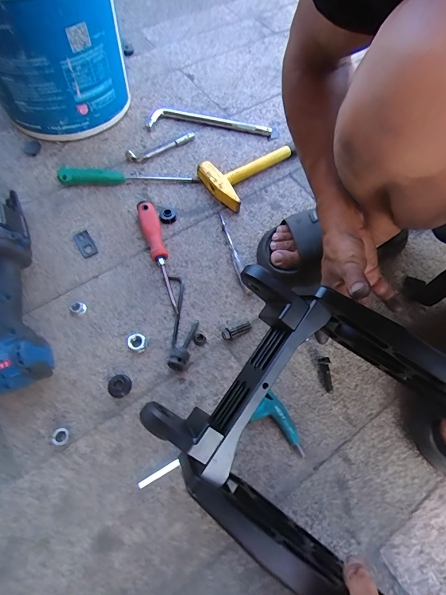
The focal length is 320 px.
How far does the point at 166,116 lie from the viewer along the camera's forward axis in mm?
669

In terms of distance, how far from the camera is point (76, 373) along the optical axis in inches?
17.49

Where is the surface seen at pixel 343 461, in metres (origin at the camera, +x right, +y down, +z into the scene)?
(0.154, 0.208, 0.411)

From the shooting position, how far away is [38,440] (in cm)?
40.5

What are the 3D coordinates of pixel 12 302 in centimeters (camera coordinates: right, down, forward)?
(-27.4, 0.6, 42.2)

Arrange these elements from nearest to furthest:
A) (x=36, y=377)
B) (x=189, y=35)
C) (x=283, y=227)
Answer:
(x=36, y=377), (x=283, y=227), (x=189, y=35)

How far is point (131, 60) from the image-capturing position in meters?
0.728

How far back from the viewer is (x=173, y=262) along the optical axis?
0.531 meters

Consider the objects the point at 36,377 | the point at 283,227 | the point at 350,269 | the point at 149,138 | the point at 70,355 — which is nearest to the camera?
the point at 350,269

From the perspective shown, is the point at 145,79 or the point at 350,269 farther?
the point at 145,79

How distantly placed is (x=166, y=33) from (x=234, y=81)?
0.826ft

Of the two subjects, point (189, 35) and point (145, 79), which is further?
point (189, 35)

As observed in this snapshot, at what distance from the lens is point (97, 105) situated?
23.36 inches

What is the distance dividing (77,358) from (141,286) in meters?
0.138

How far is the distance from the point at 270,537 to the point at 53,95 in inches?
27.06

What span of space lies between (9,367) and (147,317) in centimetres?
18.1

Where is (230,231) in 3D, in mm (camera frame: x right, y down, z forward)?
(12, -114, 557)

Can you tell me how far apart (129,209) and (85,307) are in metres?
0.197

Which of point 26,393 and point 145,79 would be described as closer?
point 26,393

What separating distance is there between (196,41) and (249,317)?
2.400 ft

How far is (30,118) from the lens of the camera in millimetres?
572

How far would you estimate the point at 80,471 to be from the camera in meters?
0.393

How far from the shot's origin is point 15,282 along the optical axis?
0.438 metres
